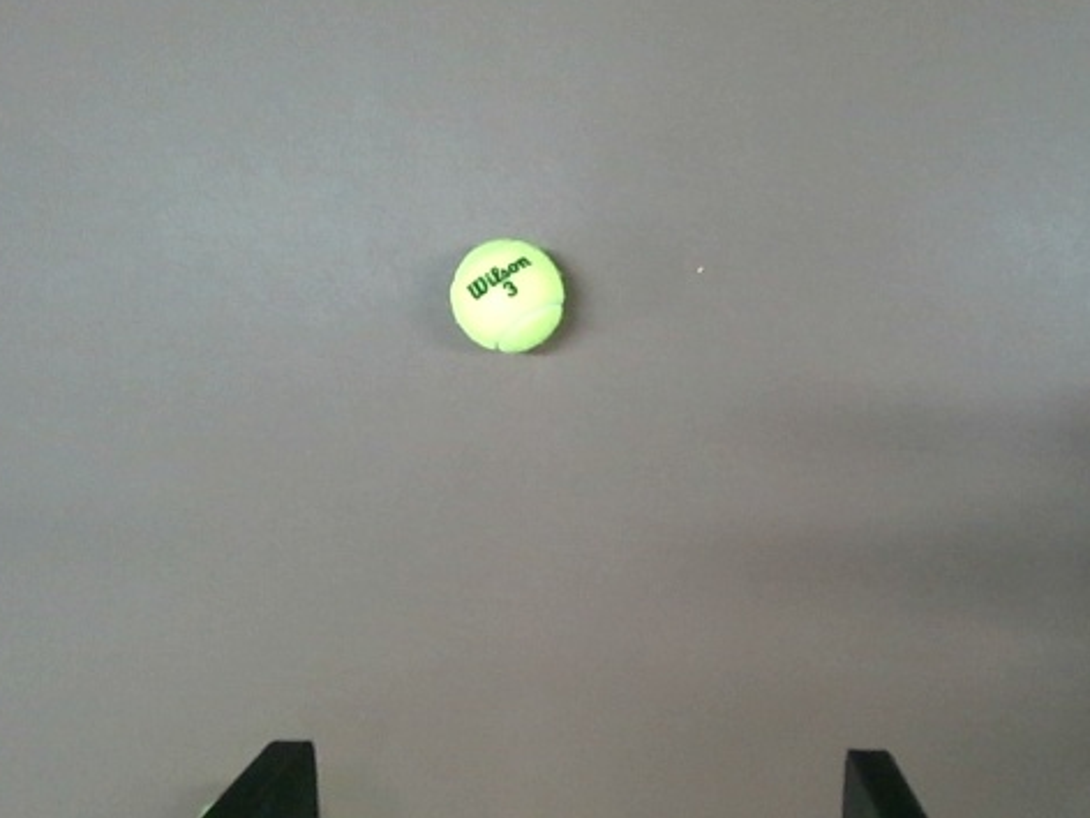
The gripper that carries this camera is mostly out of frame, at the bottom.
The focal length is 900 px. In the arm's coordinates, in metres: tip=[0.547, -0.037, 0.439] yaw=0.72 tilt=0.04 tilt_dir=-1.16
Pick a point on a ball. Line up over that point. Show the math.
Ball: at (509, 283)
Going straight down, the gripper lands at: (631, 468)
Offset right in the image ≈ -0.070 m
Offset up in the image ≈ 0.121 m
Image right, in the arm's axes = (cos(yaw), sin(yaw)) = (cos(0.72), sin(0.72)) = (0.752, 0.659)
Image up, in the arm's axes = (-sin(yaw), cos(yaw)) = (-0.659, 0.752)
Move = offset right * image right + offset up * image up = -0.070 * (0.752, 0.659) + 0.121 * (-0.659, 0.752) = (-0.132, 0.045) m
Goal = tip + move = (0.547, -0.037) + (-0.132, 0.045) = (0.415, 0.008) m
Distance to move = sqrt((-0.132)^2 + 0.045^2) = 0.139 m
Lined up already (within 0.02 m)? 0.139 >= 0.02, so no
